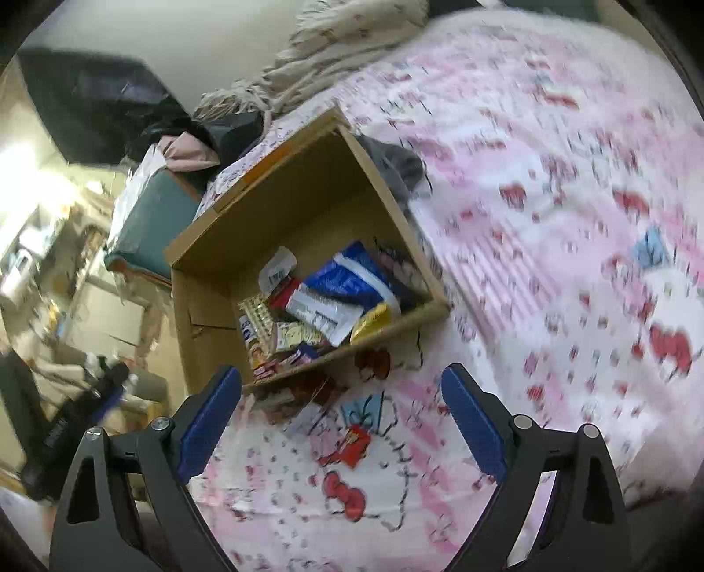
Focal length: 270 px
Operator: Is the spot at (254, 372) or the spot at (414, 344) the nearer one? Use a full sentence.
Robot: Between the spot at (254, 372) and the spot at (414, 344), the lens is nearest to the spot at (414, 344).
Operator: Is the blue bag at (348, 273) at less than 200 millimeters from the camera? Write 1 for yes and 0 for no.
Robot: 0
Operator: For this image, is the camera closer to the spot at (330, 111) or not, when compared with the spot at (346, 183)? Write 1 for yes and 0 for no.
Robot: 0
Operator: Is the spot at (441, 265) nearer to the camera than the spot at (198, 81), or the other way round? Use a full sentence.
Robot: When the spot at (198, 81) and the spot at (441, 265) are compared by distance to the camera, the closer is the spot at (441, 265).
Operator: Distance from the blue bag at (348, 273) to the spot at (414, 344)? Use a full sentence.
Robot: Measured in 3D, the distance from the spot at (414, 344) to the blue bag at (348, 273) is 93 millimeters.
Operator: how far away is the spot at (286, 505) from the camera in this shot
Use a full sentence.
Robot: From the viewpoint of this photo, the spot at (286, 505) is 234 millimeters away.
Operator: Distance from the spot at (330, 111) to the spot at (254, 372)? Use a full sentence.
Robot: The distance from the spot at (254, 372) to the spot at (330, 111) is 392 millimeters.
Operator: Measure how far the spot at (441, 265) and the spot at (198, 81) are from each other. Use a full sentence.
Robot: As the crow flies, the spot at (441, 265) to the spot at (198, 81) is 1601 millimeters.
